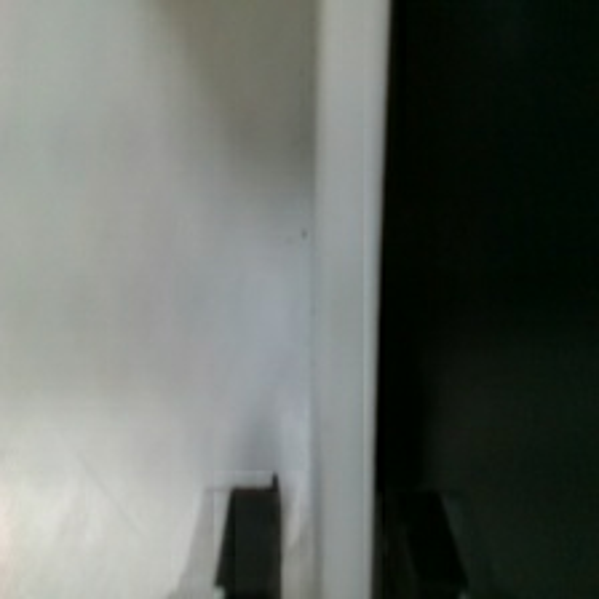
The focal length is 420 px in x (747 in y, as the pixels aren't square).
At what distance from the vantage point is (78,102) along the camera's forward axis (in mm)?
66

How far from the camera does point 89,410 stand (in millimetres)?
75

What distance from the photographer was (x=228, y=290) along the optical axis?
0.238ft

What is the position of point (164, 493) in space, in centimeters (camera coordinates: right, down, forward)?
(-2.6, 2.1, 7.9)

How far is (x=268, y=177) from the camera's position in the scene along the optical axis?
6.9 centimetres

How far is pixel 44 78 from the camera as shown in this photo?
0.065m

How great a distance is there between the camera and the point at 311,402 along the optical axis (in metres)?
0.077

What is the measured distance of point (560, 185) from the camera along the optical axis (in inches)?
3.18

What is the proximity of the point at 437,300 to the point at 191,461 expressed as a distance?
47mm

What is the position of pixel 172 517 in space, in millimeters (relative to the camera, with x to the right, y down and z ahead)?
(-25, 24, 80)

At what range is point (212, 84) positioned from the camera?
0.066 meters

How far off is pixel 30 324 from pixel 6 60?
0.024 m

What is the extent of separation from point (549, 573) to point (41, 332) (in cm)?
11.0

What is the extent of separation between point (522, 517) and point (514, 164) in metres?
0.040

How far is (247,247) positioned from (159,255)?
0.015m

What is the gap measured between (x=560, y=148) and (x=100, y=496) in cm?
9.3

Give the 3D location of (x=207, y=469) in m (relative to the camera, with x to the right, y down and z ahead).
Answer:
(-0.018, 0.018, 0.078)

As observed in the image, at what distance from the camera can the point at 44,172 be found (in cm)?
6.8
